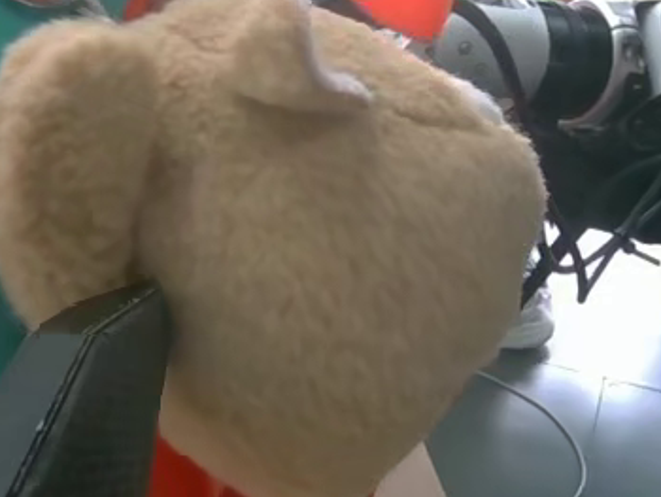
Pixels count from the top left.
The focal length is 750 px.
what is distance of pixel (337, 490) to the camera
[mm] Around 105 millimetres.
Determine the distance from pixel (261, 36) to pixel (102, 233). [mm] Around 31 millimetres.
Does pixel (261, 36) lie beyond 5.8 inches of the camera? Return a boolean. False
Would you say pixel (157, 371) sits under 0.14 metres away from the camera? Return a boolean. True
